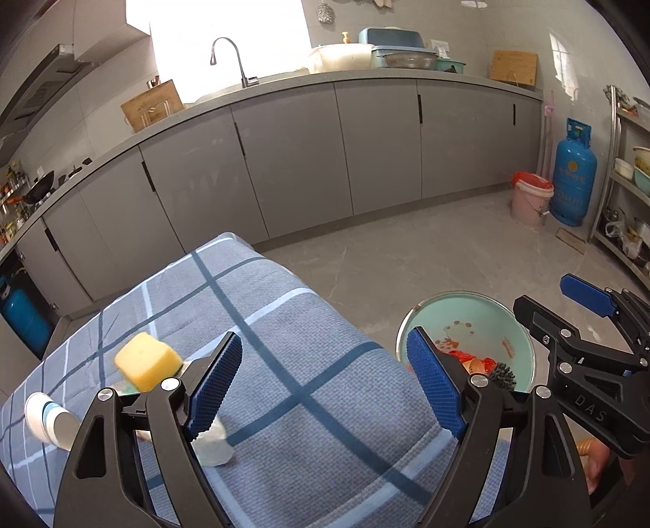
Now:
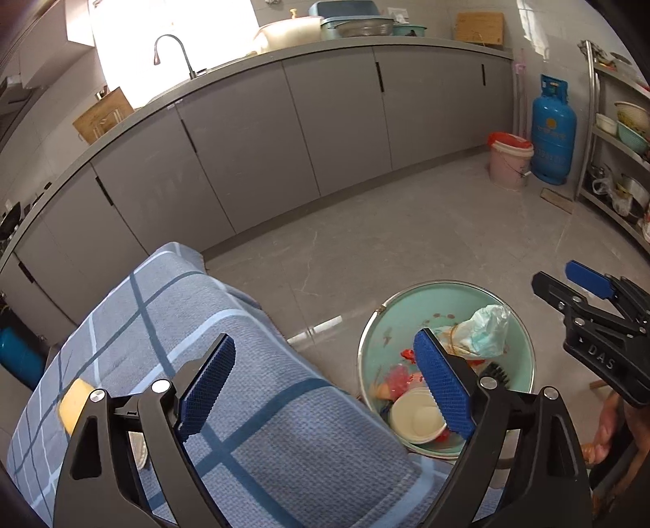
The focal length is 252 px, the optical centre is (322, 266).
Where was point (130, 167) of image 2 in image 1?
[178, 158]
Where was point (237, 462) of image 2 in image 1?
[316, 401]
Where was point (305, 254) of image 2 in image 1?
[333, 266]
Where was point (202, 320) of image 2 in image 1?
[281, 293]
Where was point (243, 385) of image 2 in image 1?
[323, 341]
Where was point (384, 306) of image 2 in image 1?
[419, 305]
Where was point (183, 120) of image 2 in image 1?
[236, 123]
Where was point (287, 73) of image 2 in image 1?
[337, 95]
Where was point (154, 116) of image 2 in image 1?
[208, 115]
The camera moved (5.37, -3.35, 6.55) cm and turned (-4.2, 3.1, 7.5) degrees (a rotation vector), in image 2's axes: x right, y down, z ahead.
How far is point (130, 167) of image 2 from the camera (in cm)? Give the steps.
In image 1: (178, 158)
Lens distortion: too large to triangulate
Depth by eye ≈ 70.9 cm
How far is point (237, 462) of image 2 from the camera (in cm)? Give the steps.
In image 1: (316, 401)
Lens distortion: too large to triangulate
Depth by eye ≈ 11.9 cm
